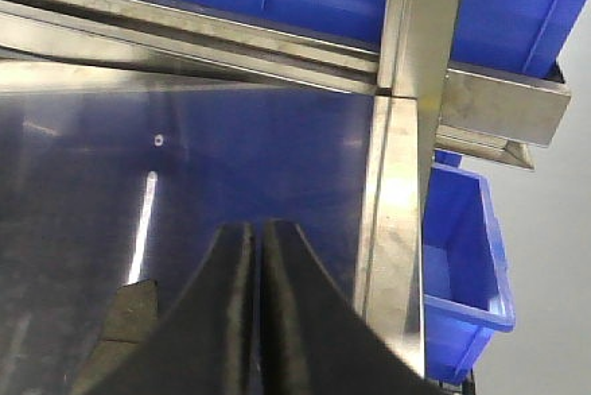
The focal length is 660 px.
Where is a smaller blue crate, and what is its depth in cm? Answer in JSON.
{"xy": [459, 332], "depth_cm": 105.8}
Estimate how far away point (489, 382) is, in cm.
119.5
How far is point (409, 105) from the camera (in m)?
0.64
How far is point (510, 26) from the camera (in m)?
0.69
